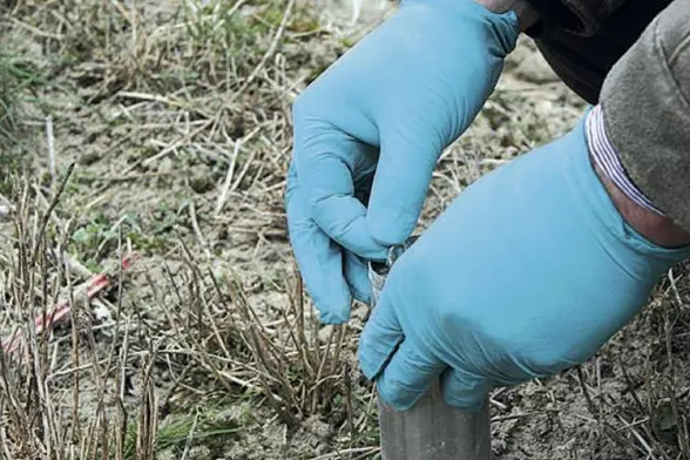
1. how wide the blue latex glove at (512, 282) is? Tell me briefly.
0.102 m or so.
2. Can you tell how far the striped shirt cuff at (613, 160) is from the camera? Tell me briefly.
About 0.907 m from the camera.
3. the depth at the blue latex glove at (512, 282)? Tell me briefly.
0.920 m.
